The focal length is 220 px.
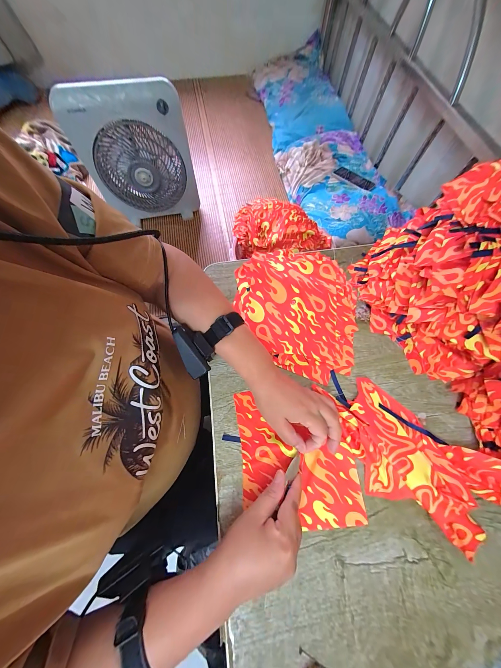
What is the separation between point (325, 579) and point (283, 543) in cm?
10.8

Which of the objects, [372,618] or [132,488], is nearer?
[132,488]

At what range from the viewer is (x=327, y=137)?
1.012 meters

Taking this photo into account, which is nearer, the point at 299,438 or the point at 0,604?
the point at 0,604

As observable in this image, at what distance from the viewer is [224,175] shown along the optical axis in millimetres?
991

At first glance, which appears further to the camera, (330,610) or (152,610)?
(330,610)

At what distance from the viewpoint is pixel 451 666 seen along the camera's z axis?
23.2cm

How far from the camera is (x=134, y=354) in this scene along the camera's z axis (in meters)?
0.224

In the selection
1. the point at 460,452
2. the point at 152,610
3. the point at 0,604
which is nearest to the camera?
the point at 0,604

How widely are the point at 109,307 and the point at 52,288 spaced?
44 mm

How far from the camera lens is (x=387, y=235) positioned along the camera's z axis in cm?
42.4

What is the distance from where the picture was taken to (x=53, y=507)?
0.153 m

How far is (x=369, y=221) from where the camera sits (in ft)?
2.605

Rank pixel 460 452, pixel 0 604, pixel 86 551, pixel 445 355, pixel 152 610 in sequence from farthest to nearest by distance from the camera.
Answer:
pixel 445 355 → pixel 460 452 → pixel 152 610 → pixel 86 551 → pixel 0 604

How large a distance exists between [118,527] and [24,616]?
0.061 m

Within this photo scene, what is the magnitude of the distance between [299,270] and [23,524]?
1.365 ft

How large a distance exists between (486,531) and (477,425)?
0.405 feet

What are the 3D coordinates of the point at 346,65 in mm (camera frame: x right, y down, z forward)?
(464, -1299, 1070)

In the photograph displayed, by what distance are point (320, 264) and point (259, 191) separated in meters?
0.785

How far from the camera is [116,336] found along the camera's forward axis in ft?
0.681

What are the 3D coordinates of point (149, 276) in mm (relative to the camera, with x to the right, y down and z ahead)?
(-114, -65, 250)

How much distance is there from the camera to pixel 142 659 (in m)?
0.190

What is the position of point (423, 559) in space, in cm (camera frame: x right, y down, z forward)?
(20.5, 26.7, 26.3)
